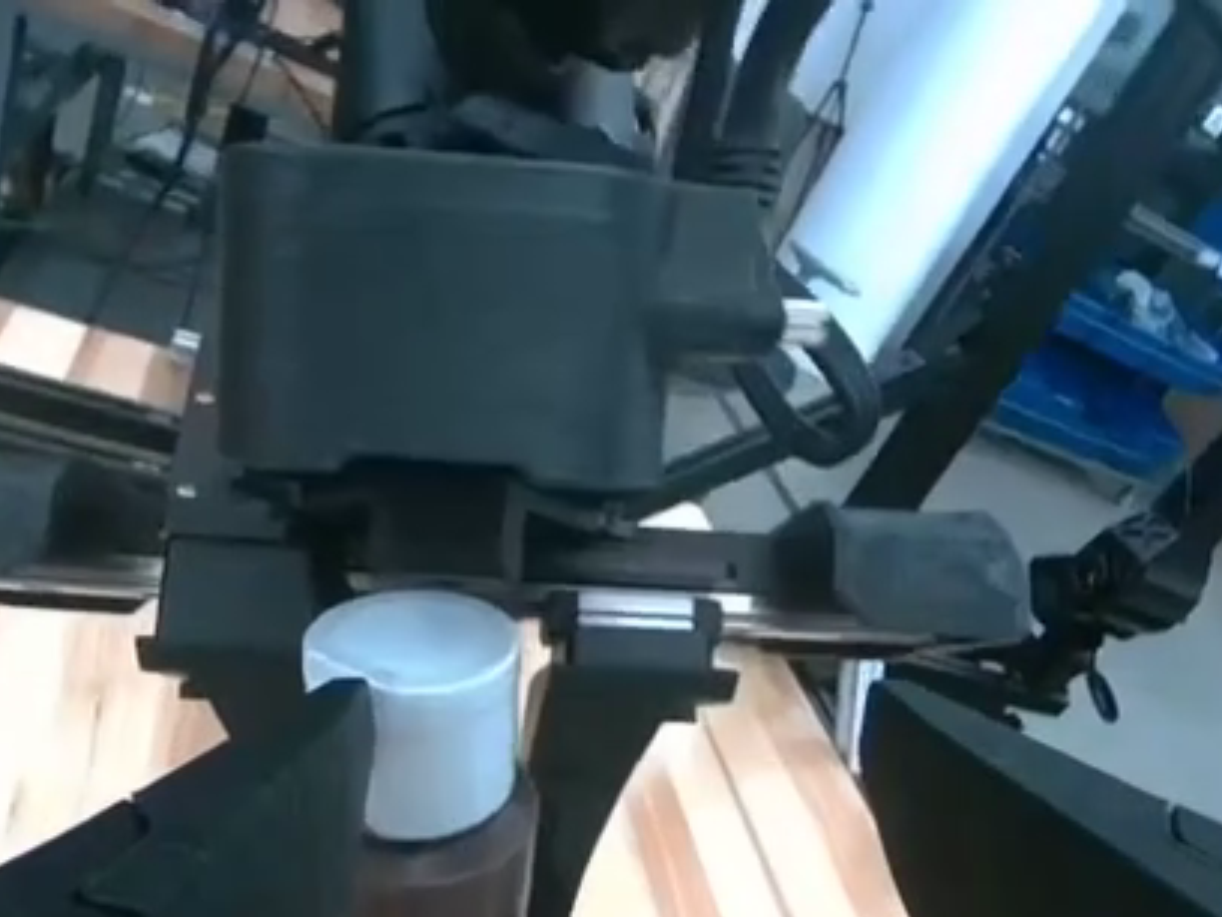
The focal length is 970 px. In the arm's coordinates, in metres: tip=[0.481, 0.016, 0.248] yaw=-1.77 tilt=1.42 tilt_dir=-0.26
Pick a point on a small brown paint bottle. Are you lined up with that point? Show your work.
Small brown paint bottle: at (423, 786)
Going straight down, the gripper lands at: (529, 910)
Error right in the image ≈ -0.020 m
Error up in the image ≈ -0.002 m
Image right, in the arm's axes = (cos(yaw), sin(yaw)) = (cos(-1.77), sin(-1.77)) = (-0.198, -0.980)
Image up, in the arm's axes = (-sin(yaw), cos(yaw)) = (0.980, -0.198)
Move = error right · image right + error up · image up = -0.020 · (-0.198, -0.980) + (-0.002) · (0.980, -0.198) = (0.002, 0.020) m
New position = tip + move = (0.481, 0.016) + (0.002, 0.020) = (0.483, 0.036) m
Distance to move = √(0.002² + 0.020²) = 0.02010 m
Lined up (within 0.02 m)? 0.02010 ≥ 0.02, so no
